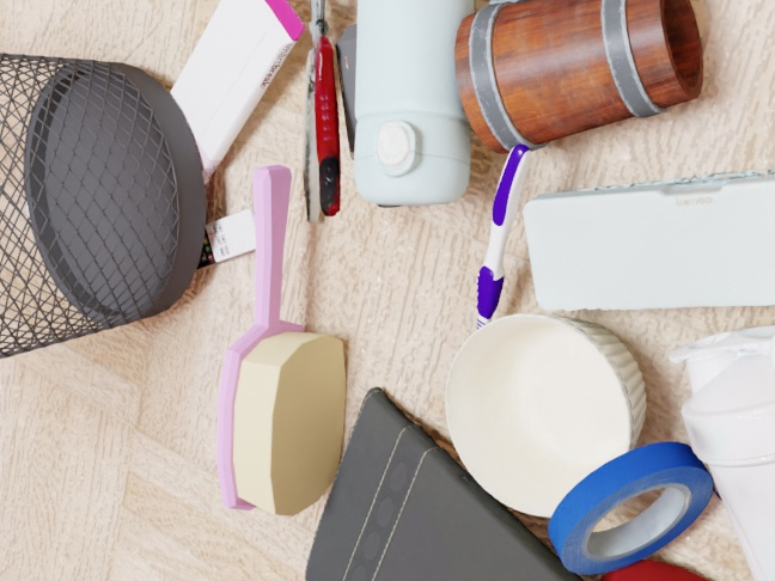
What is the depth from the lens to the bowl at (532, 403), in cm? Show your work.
Edge pixels: (541, 314), (541, 518)
Physical size across the view ≈ 11.7 cm
Apparent size = 518 - 314 = 204 px
Focal length ≈ 1100 px
Depth = focal length · physical size / apparent size = 1100 · 11.7 / 204 = 63.1 cm
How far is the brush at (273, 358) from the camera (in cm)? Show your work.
Edge pixels: (284, 165), (262, 511)
Physical size across the view ≈ 22.4 cm
Apparent size = √((284 - 262)² + (511 - 165)²) = 347 px
Depth = focal length · physical size / apparent size = 1100 · 22.4 / 347 = 71.0 cm
